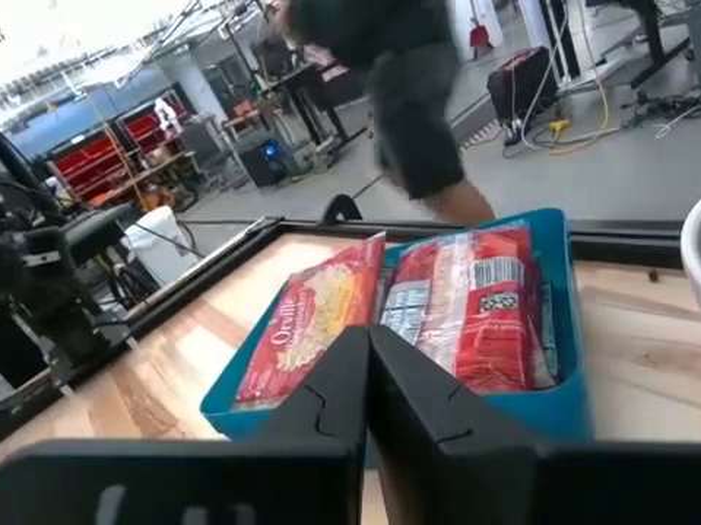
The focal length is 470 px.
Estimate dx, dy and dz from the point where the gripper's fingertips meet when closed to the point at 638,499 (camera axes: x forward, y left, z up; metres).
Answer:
(-0.075, -0.017, 0.002)

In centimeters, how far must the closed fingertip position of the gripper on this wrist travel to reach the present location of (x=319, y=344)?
22.4

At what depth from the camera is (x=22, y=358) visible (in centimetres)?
95.7

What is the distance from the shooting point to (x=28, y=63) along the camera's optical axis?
415.6cm

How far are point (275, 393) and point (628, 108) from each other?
3357 mm

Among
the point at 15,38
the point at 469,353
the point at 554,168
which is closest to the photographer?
the point at 469,353

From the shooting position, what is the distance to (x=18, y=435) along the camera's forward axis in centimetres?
62.8

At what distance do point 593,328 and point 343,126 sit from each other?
18.203 ft

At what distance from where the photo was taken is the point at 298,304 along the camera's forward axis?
386 mm

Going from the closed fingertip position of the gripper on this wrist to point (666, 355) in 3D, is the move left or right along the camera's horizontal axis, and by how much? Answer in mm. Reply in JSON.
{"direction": "right", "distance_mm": 186}

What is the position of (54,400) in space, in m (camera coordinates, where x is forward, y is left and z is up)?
(0.669, 0.444, -0.207)

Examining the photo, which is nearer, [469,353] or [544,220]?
[469,353]

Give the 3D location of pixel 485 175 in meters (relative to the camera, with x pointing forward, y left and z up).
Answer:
(3.138, -0.879, 0.570)

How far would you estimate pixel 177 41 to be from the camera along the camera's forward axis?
4650mm

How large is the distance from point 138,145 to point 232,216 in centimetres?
121.0

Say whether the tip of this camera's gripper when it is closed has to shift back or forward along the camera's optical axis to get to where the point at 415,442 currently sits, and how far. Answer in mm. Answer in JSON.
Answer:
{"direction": "back", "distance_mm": 43}

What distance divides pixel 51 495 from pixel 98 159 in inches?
207.16

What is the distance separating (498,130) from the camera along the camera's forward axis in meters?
3.755

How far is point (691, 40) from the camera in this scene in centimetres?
251.3

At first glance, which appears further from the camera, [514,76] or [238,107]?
[238,107]

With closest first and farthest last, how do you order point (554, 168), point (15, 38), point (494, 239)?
1. point (494, 239)
2. point (554, 168)
3. point (15, 38)

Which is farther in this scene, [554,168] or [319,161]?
[319,161]

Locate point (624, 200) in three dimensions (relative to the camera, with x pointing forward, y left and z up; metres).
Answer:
(2.206, -1.242, 0.282)

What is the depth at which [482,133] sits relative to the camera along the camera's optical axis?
389.4 cm

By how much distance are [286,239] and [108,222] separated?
585 millimetres

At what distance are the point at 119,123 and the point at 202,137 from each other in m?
0.833

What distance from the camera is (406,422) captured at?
7.1 centimetres
